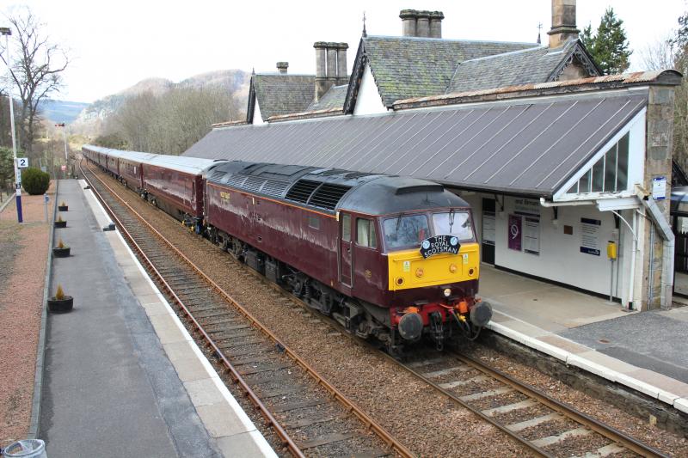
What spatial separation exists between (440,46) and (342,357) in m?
18.4

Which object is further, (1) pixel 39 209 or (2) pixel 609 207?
(1) pixel 39 209

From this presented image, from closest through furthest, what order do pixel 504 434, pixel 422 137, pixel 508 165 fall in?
pixel 504 434 → pixel 508 165 → pixel 422 137

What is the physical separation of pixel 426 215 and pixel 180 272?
34.2ft

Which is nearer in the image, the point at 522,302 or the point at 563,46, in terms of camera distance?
the point at 522,302

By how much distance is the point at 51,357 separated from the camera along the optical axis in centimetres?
1068

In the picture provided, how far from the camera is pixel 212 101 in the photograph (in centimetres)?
6575

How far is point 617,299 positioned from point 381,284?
6.03m

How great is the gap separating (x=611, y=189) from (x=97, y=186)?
156ft

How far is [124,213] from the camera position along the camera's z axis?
107ft

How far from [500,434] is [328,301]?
5.30m

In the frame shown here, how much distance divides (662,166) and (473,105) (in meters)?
5.75

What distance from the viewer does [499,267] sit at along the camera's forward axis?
16078 mm

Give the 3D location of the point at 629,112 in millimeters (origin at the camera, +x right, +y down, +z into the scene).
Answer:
(5534, -2254, 11445)

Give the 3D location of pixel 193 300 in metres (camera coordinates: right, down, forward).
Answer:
(-3.87, 1.83, 15.12)

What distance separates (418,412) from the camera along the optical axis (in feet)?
28.4

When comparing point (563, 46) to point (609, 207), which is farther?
point (563, 46)

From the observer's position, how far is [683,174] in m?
13.7

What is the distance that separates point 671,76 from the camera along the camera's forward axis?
37.3 ft

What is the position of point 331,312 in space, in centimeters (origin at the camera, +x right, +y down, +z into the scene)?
(-27, 178, 1258)

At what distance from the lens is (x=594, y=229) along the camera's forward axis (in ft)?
42.7

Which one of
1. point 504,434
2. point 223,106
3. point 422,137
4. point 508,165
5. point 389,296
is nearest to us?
point 504,434

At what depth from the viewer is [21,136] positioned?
60.4m
